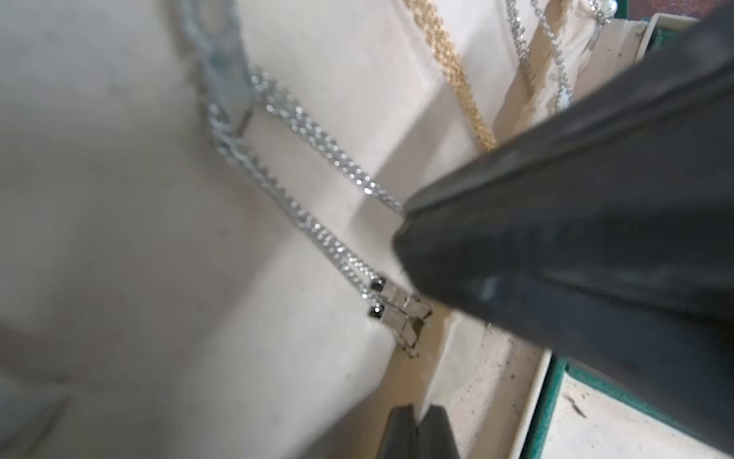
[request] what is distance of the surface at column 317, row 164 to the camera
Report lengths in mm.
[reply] 62 millimetres.
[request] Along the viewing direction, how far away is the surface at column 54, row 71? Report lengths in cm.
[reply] 4.0 centimetres.
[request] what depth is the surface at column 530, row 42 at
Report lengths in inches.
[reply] 4.4 inches.
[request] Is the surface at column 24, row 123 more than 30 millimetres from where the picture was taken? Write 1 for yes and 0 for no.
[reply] 1
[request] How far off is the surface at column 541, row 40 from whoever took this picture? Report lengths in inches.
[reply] 4.6 inches.
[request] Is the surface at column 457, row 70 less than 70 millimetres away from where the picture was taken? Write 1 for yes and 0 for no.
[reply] 0
